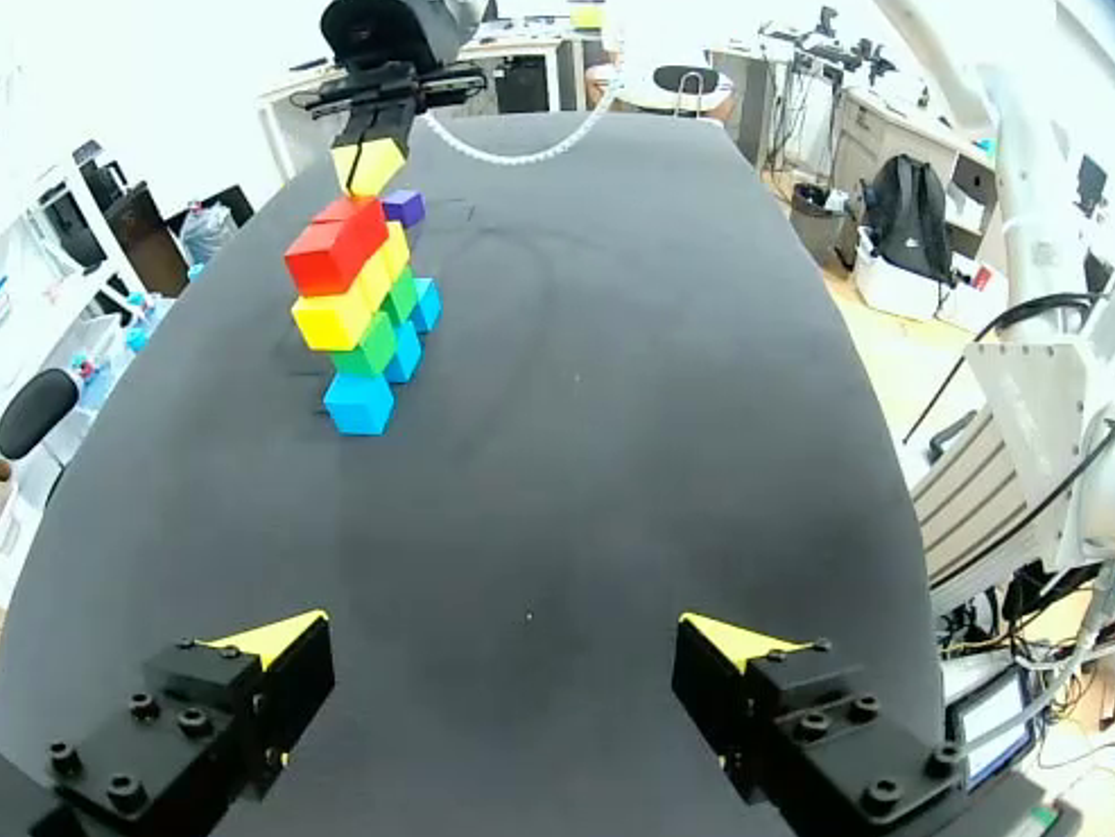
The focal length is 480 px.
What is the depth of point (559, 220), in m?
0.424
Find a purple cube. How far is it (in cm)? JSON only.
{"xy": [401, 204], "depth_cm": 42.6}
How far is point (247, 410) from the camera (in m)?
0.324
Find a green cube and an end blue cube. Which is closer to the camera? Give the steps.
Green cube: at (372, 356), depth: about 26.9 cm
End blue cube: at (426, 313), depth: about 33.3 cm
Compare the depths: 26.9 < 33.3
Answer: green cube
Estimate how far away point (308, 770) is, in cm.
17.8
